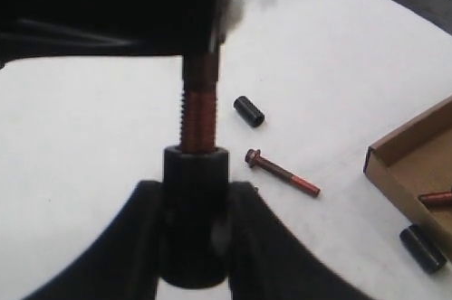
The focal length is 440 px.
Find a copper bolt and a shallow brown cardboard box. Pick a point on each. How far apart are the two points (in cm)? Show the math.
Copper bolt: pixel (254, 159), depth: about 42.3 cm
Shallow brown cardboard box: pixel (435, 153), depth: about 41.6 cm
Gap across the image: about 16.7 cm
Depth gap = 42.3 - 41.6 = 0.7 cm
Distance = sqrt(gap across the image^2 + depth gap^2) = sqrt(16.7^2 + 0.7^2) = 16.7 cm
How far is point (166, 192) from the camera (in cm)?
11.1
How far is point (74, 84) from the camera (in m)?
0.548
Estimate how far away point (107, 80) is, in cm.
54.4
